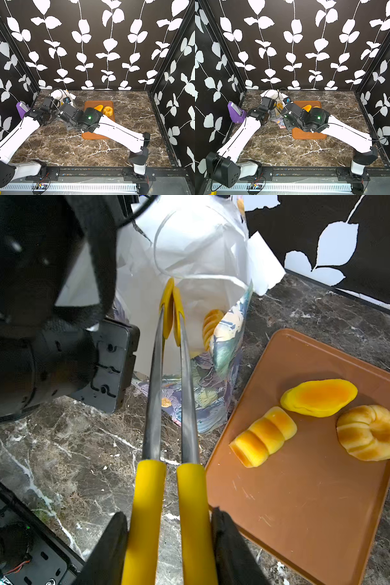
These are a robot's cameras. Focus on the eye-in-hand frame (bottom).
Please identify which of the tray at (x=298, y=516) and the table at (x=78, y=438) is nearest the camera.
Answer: the tray
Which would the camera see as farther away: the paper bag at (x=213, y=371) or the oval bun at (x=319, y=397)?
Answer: the oval bun
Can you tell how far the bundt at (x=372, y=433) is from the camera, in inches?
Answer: 14.4 in
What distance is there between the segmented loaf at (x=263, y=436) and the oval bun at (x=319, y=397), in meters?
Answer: 0.136 m
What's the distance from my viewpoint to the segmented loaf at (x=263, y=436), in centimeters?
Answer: 33.5 cm
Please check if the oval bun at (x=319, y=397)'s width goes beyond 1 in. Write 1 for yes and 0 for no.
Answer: 1
